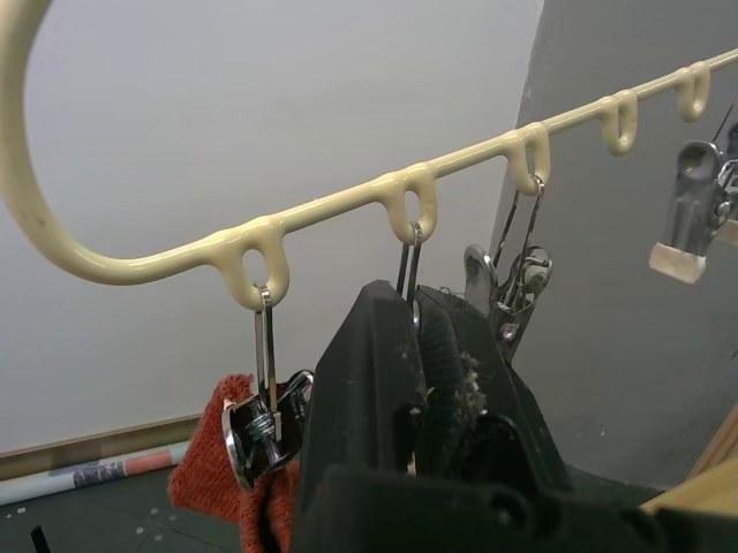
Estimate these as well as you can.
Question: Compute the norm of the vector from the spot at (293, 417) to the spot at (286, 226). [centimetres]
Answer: 4.2 cm

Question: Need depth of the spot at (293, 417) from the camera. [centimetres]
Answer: 10.0 cm

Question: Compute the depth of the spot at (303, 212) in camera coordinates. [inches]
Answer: 4.1 in

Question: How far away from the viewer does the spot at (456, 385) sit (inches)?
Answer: 2.7 in

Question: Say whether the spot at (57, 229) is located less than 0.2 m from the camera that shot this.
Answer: Yes

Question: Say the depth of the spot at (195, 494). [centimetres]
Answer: 11.2 cm

